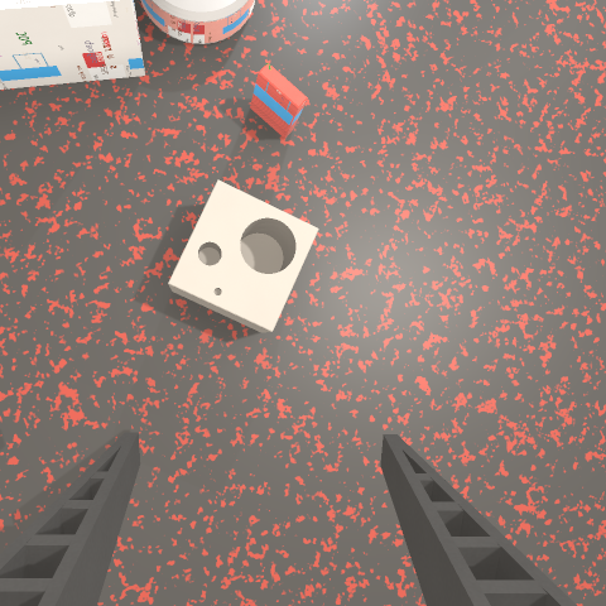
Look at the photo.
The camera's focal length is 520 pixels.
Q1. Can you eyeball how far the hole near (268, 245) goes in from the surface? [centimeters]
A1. 5

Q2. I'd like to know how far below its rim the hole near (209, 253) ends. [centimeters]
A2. 2

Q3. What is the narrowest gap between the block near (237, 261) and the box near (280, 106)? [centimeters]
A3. 7

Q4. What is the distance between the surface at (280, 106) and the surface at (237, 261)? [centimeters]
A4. 11

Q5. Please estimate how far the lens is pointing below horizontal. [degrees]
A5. 78

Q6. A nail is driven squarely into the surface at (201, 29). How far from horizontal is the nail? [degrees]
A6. 0

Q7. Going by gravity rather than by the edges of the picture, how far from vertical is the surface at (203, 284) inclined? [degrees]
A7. 90

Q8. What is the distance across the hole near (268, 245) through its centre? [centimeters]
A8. 3

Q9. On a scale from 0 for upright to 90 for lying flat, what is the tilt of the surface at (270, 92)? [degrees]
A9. 1

